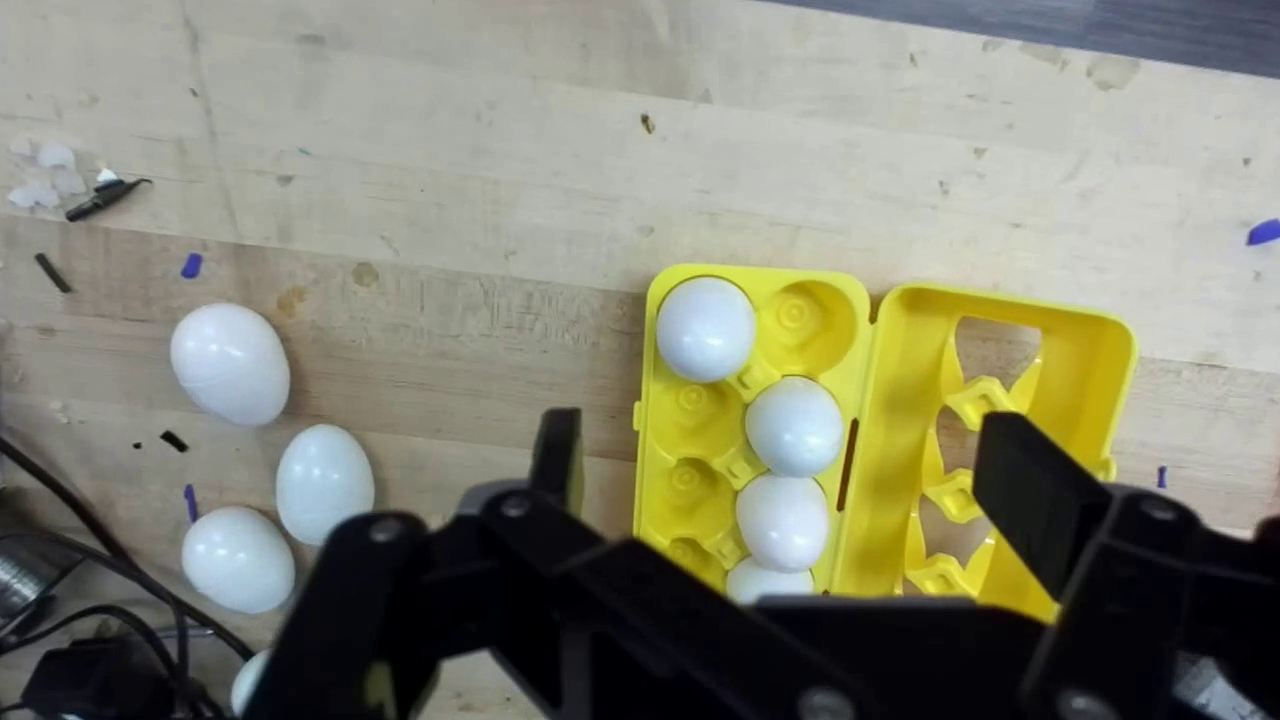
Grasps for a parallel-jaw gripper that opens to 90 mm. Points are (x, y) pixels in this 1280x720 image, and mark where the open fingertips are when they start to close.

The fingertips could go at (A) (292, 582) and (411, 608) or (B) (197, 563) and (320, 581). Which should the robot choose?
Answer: B

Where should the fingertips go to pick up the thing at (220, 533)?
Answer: [[176, 504], [325, 580]]

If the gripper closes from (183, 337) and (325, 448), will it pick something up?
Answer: No

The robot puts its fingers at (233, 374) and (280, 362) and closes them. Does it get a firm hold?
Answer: No

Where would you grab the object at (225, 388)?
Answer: [[159, 356], [331, 338]]

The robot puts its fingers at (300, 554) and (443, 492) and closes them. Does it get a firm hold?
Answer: No

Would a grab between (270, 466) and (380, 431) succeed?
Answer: Yes

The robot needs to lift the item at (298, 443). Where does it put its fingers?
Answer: [[275, 428], [388, 505]]

